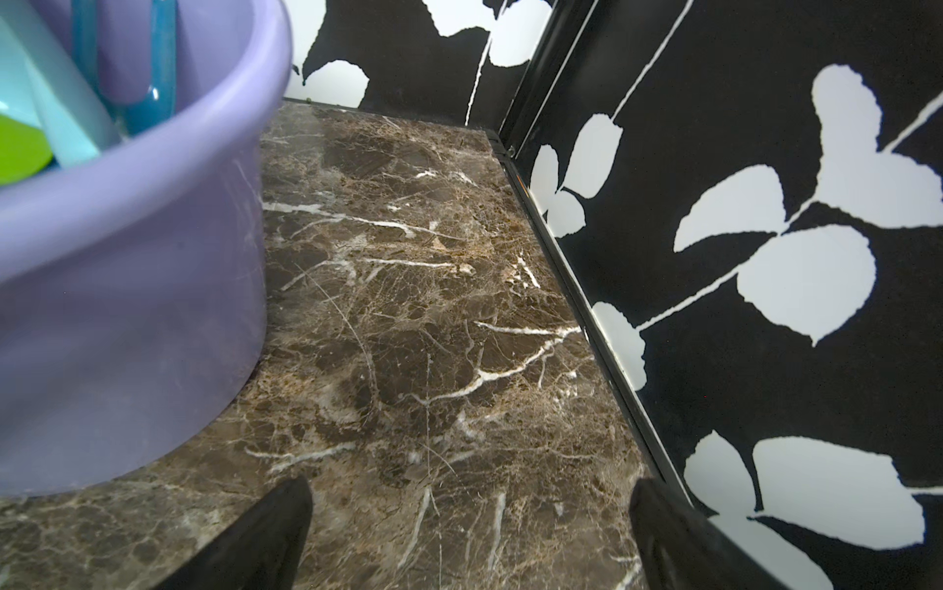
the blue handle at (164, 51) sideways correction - 13.3 centimetres to the left.
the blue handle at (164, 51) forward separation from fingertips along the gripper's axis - 11.0 centimetres.
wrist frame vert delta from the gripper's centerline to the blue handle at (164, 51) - 11.5 centimetres up.
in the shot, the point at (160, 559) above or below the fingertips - Below.
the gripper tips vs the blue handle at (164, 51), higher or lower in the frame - Lower.
